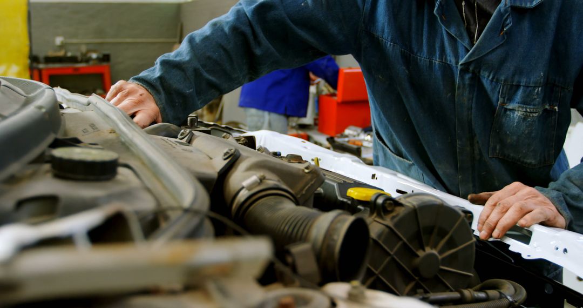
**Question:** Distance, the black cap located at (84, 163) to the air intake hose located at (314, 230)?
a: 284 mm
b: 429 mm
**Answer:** a

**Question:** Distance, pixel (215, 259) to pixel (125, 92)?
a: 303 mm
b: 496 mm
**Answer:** b

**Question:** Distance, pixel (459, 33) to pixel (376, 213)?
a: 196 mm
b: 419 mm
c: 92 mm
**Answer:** b

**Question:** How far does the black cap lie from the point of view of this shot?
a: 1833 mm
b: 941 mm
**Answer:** b

